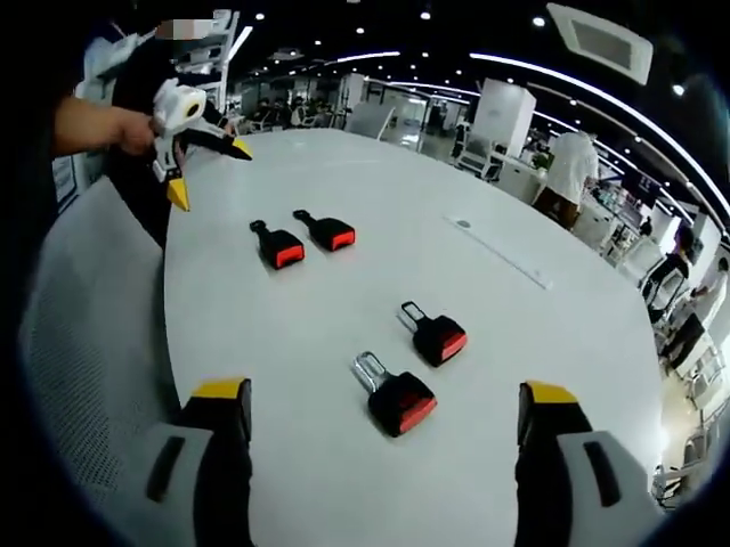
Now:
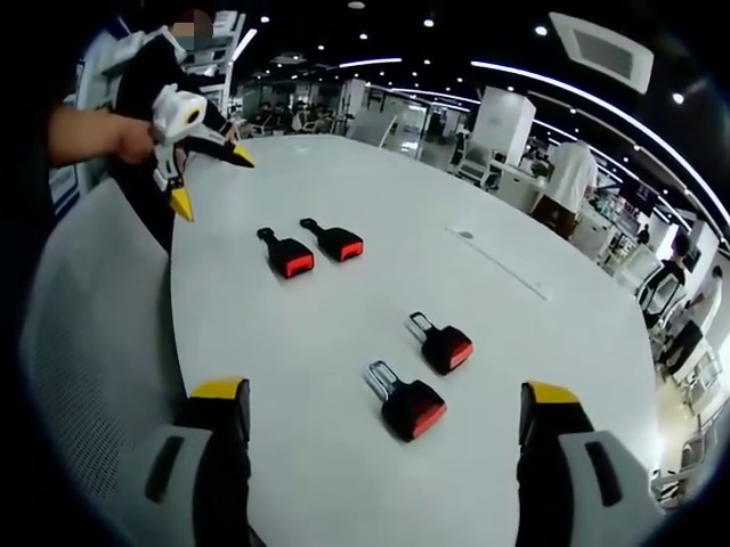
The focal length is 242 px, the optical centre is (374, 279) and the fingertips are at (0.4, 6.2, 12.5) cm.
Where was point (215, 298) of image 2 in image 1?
[206, 289]
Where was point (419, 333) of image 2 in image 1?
[410, 323]
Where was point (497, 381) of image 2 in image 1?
[492, 373]
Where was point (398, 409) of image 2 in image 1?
[386, 403]
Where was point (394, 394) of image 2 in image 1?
[381, 387]
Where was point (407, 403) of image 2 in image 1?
[396, 397]
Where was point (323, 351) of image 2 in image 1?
[311, 342]
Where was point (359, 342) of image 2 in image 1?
[349, 334]
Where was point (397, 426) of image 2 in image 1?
[384, 421]
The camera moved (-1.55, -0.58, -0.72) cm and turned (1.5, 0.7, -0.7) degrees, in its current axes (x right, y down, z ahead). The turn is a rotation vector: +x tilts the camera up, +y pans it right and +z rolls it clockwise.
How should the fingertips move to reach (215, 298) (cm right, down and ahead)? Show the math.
In image 1: (206, 289)
Lens distortion: too large to triangulate
Depth by eye: about 27.4 cm
Right of the camera: about -21.5 cm
Down from the camera: about 2.6 cm
From the fingertips = (right, down, depth) - fingertips = (-21.5, 2.6, 27.4) - (0.4, 6.2, 12.5) = (-21.9, -3.6, 14.9) cm
Between the fingers? no
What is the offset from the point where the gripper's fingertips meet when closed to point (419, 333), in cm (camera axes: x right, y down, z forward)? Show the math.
In image 1: (410, 323)
Lens distortion: too large to triangulate
Depth by eye: about 29.4 cm
Right of the camera: about 5.6 cm
Down from the camera: about 6.8 cm
From the fingertips = (right, down, depth) - fingertips = (5.6, 6.8, 29.4) - (0.4, 6.2, 12.5) = (5.2, 0.6, 16.9) cm
Between the fingers? no
